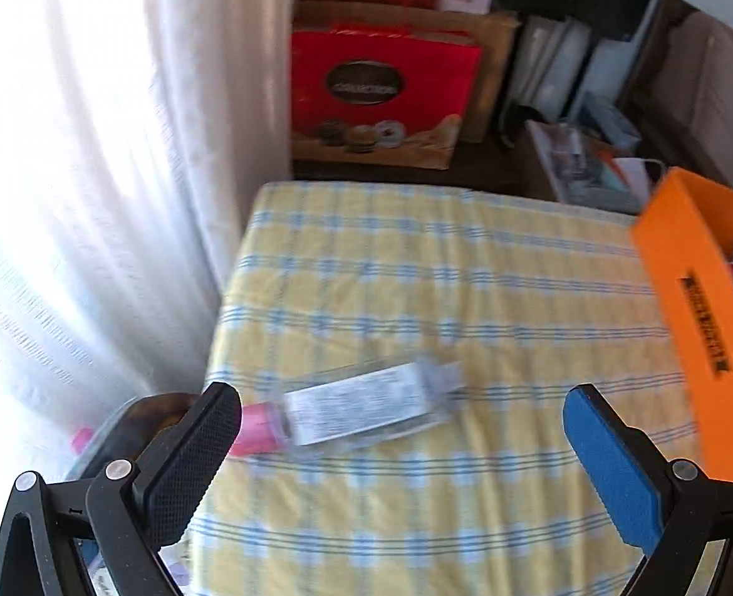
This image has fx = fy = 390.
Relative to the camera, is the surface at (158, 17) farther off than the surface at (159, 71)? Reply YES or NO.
NO

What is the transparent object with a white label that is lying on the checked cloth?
It appears to be a clear plastic bottle.

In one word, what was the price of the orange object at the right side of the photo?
Unknown

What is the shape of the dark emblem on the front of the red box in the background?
The emblem is oval.

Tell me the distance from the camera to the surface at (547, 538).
Roughly 17.8 cm.

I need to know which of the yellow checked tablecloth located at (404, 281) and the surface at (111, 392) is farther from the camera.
The surface at (111, 392) is the more distant one.

